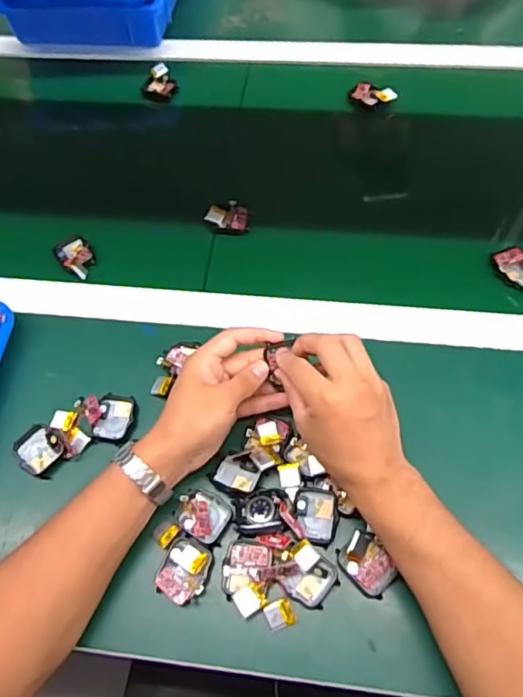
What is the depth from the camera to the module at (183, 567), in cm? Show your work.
Edge pixels: (199, 543), (171, 601)
Physical span across the line of sight: about 5.3 cm
Span in pixels = sqrt((199 - 171)^2 + (601 - 543)^2) = 64 px
Focal length: about 540 px
Distance from the camera = focal length * physical span / span in pixels = 540 * 5.3 / 64 = 44.7 cm
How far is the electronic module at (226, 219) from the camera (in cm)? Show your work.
Edge pixels: (203, 217), (249, 217)
Physical span across the line of sight: about 5.3 cm
Span in pixels = 249 - 203 = 46 px
Distance from the camera = focal length * physical span / span in pixels = 540 * 5.3 / 46 = 62.2 cm
